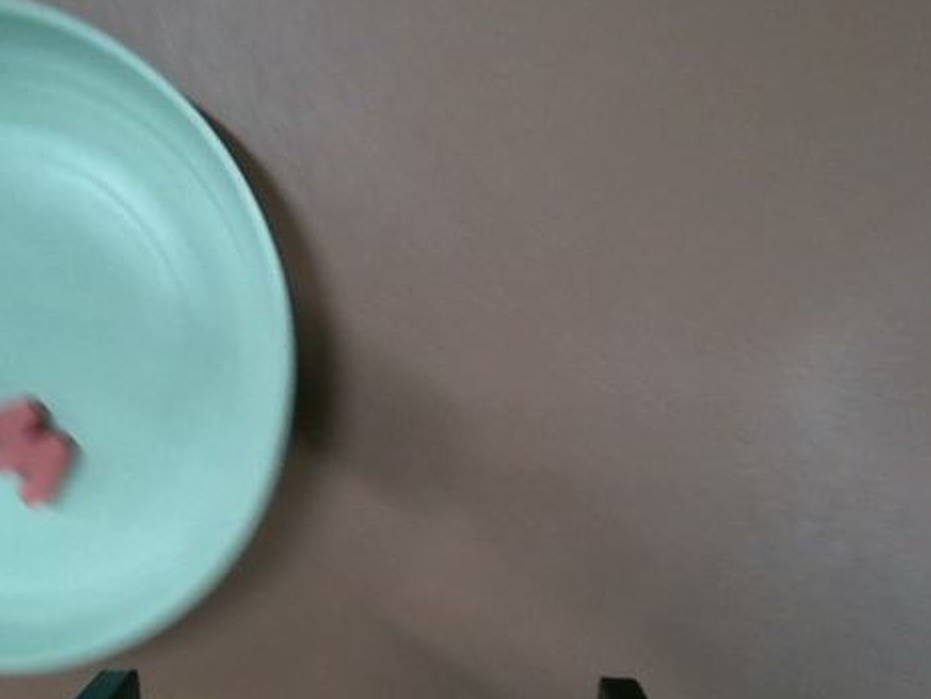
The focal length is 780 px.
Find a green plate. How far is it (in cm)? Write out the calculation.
Pixel: (9, 217)
Edges: (32, 3), (32, 669)
Size in the image = 669 - 3 = 666 px
Actual size ≈ 19.5 cm
Depth = focal length · actual size / size in the image = 780 · 19.5 / 666 = 22.8 cm
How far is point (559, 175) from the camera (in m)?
0.235
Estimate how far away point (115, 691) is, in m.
0.139
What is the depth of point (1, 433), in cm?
24.7
